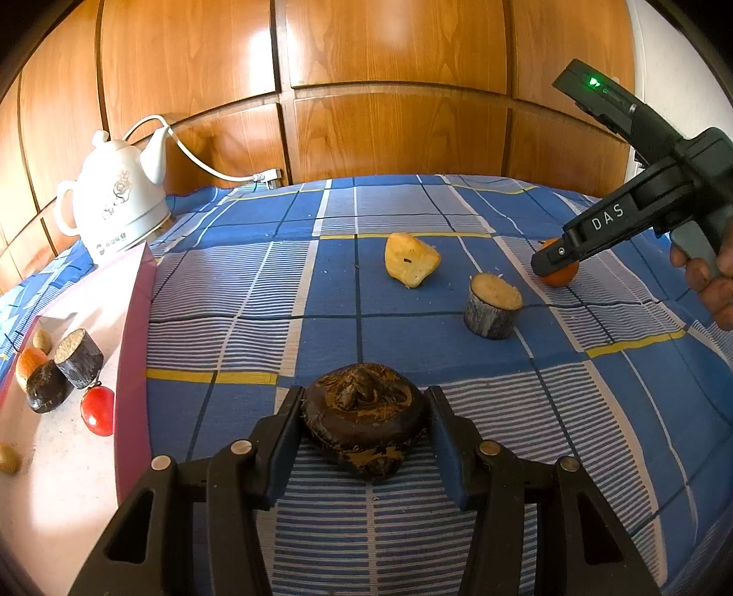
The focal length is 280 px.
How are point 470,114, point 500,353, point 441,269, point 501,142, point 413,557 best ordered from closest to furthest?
1. point 413,557
2. point 500,353
3. point 441,269
4. point 470,114
5. point 501,142

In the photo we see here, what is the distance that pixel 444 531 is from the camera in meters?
0.076

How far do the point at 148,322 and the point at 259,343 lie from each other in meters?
0.100

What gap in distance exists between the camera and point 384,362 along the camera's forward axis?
14.1 cm

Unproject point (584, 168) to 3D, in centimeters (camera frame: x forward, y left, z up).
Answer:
(39.6, -46.9, 32.4)

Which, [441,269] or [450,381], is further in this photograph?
[441,269]

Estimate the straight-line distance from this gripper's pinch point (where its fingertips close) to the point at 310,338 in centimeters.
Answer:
4.4

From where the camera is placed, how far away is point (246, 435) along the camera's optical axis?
0.352 ft

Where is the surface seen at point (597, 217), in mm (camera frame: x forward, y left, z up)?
(97, -115, 50)

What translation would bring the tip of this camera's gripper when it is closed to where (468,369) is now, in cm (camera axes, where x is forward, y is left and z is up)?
(0.4, -5.3, 0.9)

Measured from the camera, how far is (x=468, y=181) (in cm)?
38.0

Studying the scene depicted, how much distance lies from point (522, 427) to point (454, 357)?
0.051 m

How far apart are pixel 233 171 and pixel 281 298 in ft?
1.207

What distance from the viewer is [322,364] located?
0.140 meters

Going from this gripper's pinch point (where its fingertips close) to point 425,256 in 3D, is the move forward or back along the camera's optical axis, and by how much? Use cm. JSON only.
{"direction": "forward", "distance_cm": 4.8}

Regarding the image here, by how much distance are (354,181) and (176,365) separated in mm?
344

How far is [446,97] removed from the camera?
339 millimetres

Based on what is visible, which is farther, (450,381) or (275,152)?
(275,152)

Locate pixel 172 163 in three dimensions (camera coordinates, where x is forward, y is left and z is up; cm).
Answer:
(36.5, 34.9, 28.4)

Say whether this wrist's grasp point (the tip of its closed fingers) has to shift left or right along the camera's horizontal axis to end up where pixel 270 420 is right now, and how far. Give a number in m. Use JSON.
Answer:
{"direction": "left", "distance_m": 0.031}

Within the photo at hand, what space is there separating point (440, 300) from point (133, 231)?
37.6 cm

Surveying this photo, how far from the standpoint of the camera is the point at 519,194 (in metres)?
0.349

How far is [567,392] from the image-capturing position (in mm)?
116

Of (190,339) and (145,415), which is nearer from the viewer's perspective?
(145,415)

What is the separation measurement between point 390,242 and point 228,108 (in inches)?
15.85

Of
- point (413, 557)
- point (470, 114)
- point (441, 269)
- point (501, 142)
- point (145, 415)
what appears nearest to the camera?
point (413, 557)

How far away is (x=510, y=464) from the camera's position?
0.202ft
